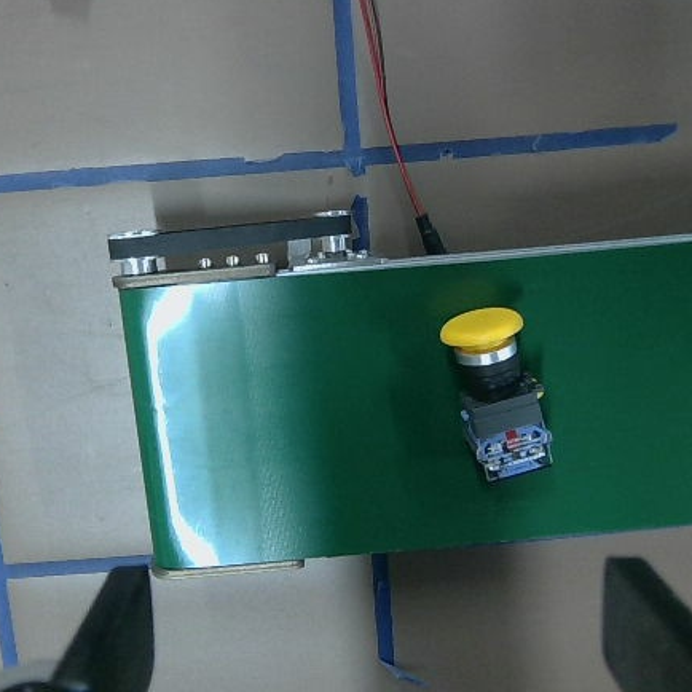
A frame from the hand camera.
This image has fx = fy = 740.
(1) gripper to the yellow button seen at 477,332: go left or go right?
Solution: Right
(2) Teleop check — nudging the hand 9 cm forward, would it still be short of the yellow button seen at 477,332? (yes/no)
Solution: Yes
